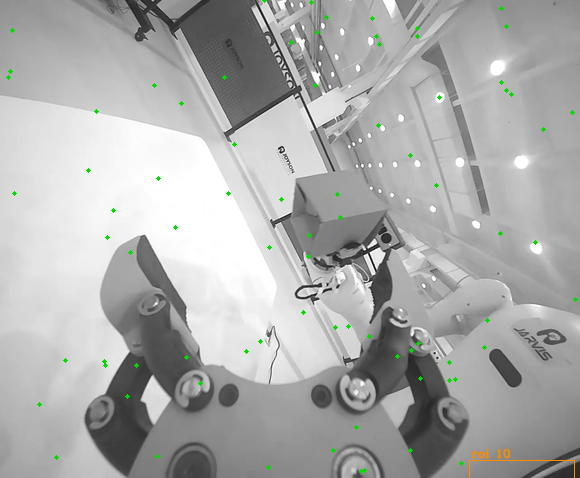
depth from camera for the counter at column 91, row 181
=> 0.29m
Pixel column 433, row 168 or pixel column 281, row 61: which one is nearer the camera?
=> pixel column 281, row 61
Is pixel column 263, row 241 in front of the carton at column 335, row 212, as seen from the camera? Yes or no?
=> no
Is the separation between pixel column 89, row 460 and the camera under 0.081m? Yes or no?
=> no
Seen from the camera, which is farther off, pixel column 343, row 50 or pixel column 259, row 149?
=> pixel column 343, row 50
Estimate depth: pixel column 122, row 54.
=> 1.50m
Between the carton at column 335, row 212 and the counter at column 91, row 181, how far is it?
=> 0.33m
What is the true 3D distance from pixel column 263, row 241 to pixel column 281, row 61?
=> 2.27m
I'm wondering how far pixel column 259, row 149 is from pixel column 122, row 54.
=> 1.78m
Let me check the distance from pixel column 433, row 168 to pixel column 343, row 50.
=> 3.83m
